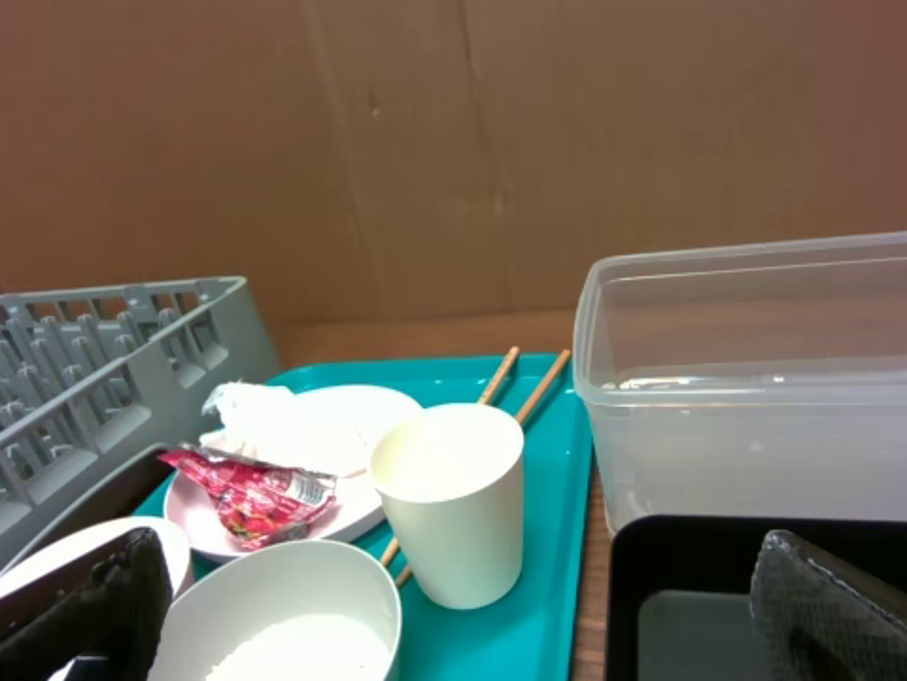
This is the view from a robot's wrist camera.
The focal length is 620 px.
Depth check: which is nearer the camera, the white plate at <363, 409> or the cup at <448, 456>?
The cup
